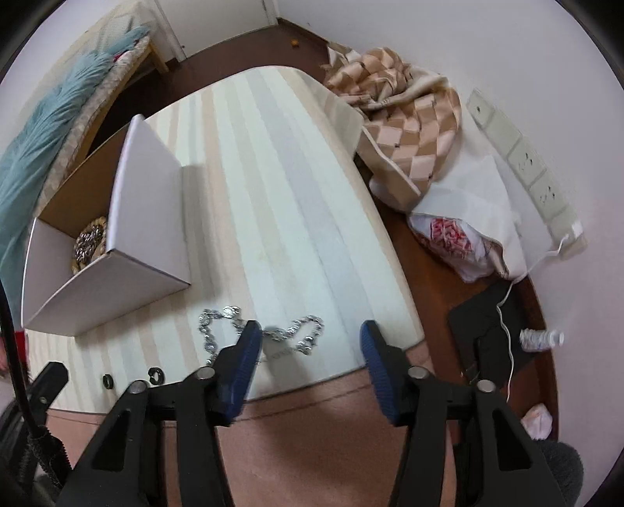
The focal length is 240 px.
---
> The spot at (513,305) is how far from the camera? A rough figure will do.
48 centimetres
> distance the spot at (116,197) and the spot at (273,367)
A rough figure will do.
13 centimetres
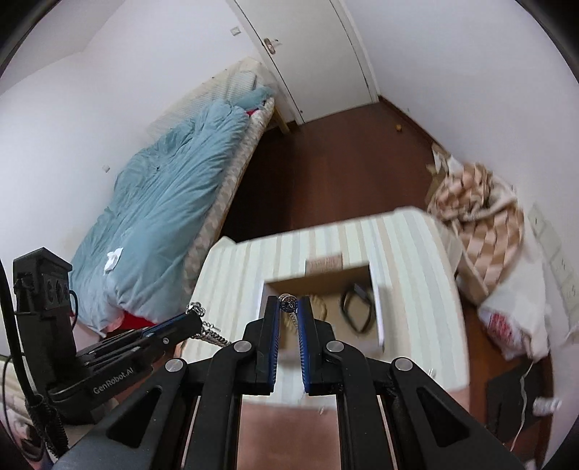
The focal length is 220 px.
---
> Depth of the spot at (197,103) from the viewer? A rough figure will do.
183 centimetres
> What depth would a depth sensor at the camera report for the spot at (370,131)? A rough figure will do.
155 centimetres
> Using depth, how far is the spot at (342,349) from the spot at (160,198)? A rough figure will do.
86 centimetres
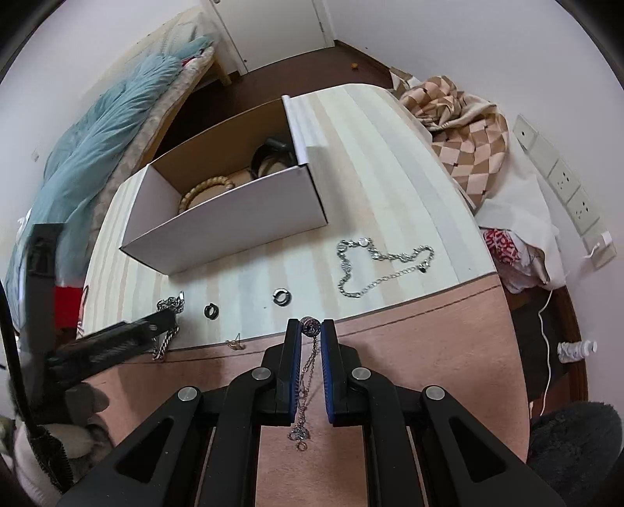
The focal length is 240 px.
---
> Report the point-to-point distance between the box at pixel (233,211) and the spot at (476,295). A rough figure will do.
19 centimetres
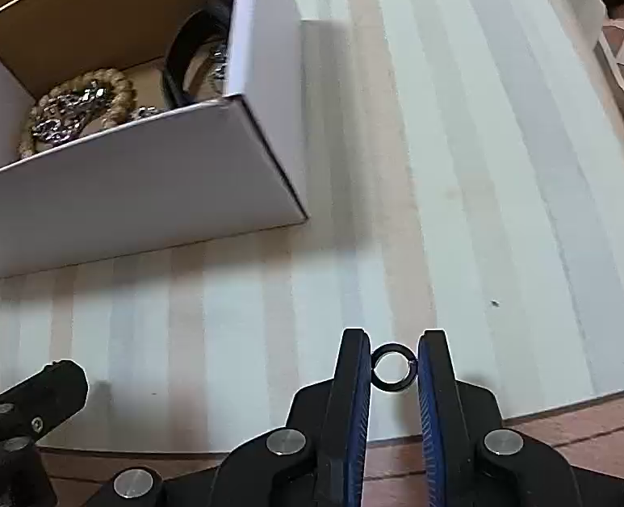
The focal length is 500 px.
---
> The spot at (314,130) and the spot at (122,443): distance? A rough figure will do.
15 centimetres
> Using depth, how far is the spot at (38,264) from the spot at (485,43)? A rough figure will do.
23 centimetres
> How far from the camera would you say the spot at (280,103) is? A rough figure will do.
17 centimetres
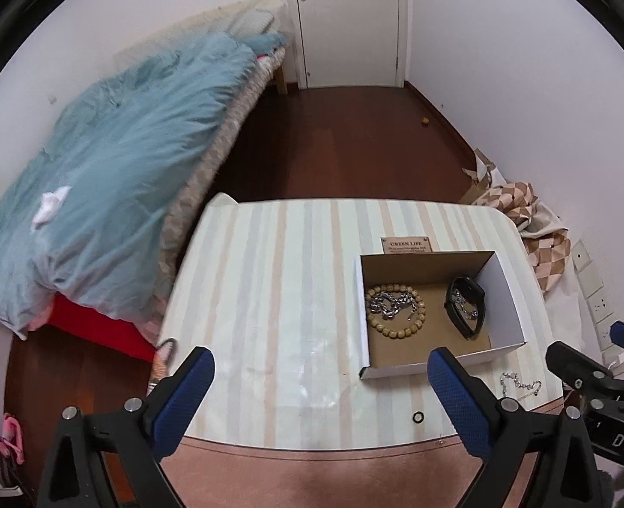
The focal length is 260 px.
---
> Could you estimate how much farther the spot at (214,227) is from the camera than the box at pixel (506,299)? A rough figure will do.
19 centimetres
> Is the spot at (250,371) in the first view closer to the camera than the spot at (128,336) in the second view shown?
yes
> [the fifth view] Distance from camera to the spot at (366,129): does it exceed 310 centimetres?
no
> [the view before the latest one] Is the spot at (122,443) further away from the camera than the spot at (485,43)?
no
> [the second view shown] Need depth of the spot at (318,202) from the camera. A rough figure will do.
126 centimetres
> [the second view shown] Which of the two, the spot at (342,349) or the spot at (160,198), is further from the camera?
the spot at (160,198)
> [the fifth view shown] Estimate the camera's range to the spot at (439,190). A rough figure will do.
111 centimetres
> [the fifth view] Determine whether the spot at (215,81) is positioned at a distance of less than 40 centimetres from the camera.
no
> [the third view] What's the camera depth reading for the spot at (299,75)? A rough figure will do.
135 centimetres
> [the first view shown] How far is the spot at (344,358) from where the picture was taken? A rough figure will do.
12 centimetres
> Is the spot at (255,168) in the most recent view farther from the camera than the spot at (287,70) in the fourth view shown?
yes
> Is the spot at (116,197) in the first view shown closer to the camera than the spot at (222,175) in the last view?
yes
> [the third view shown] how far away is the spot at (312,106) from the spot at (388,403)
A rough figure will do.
36 centimetres
